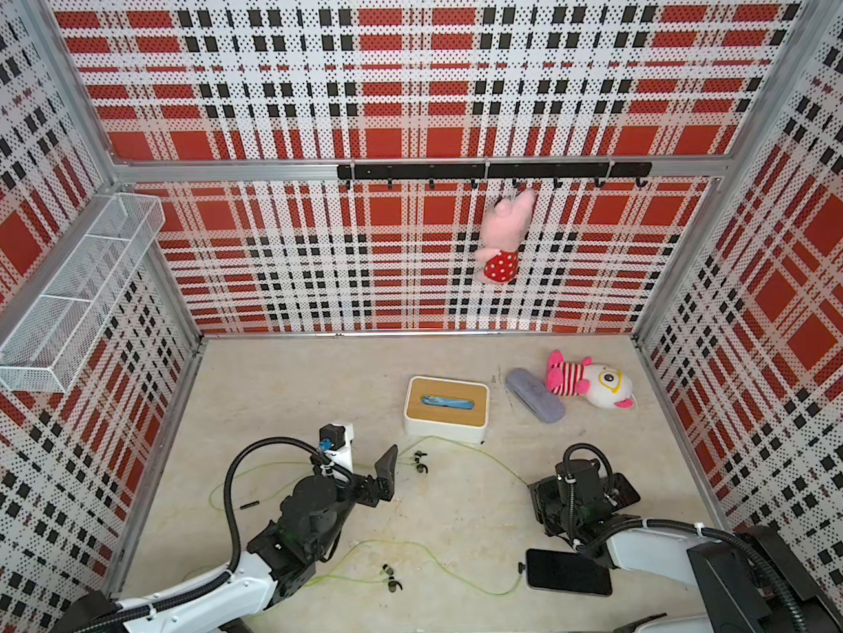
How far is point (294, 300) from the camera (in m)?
1.21
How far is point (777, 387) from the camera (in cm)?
83.6
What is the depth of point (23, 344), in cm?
67.0
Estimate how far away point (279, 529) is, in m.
0.64
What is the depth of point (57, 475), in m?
0.78
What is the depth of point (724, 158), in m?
0.91
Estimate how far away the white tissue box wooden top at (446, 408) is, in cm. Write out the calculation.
Actual span ~ 18.7 cm
Endpoints: (403, 402), (489, 415)
Span in the image = sqrt((489 - 403)**2 + (415 - 402)**2) = 87 px
Focal length ~ 470 px
Distance = focal length * actual span / span in the image = 470 * 18.7 / 87 = 101.0 cm
